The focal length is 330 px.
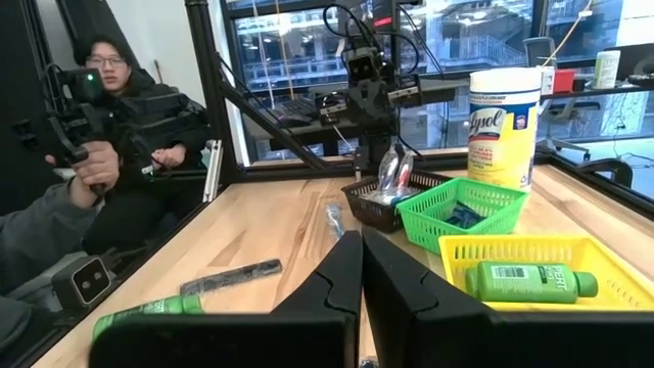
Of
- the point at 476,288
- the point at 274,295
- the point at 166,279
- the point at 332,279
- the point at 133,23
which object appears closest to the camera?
the point at 332,279

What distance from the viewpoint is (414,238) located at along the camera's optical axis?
1.515 ft

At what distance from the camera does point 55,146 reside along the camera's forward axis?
0.62 m

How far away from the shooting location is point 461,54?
11.137 feet

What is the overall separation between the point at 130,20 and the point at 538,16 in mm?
3962

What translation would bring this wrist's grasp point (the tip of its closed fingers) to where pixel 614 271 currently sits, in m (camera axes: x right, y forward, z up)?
(0.250, 0.195, -0.063)

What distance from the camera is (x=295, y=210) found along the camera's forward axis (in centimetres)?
63.0

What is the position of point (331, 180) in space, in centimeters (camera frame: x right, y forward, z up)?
(-0.5, 77.0, 0.9)

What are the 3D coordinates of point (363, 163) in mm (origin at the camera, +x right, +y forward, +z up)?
(67, 757, 48)

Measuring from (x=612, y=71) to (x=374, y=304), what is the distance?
2794 millimetres

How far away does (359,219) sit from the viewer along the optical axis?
0.53 metres

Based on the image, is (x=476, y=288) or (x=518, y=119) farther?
(x=518, y=119)

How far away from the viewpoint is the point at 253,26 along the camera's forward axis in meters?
3.39

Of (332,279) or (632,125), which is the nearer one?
(332,279)

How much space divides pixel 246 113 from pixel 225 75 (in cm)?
9.8

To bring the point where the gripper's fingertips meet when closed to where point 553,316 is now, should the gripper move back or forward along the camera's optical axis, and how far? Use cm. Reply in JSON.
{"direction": "back", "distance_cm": 7.4}

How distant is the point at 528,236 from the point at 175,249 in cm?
49.3

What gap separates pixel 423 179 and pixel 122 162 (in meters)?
0.74

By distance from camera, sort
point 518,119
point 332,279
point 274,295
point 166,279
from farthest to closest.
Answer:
point 518,119, point 166,279, point 274,295, point 332,279

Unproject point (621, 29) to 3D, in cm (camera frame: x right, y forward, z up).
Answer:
(279.4, 318.8, 150.5)

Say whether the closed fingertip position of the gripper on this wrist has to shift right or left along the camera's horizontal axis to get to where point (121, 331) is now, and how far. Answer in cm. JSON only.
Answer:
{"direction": "left", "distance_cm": 3.3}

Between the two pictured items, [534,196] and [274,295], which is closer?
[274,295]

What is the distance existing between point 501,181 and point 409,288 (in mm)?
570

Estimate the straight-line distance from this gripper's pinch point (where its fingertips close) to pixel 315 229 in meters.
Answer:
0.44

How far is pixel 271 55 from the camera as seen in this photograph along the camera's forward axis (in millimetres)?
3461

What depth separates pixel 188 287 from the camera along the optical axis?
0.42 meters

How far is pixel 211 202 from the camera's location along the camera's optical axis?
2.340 feet
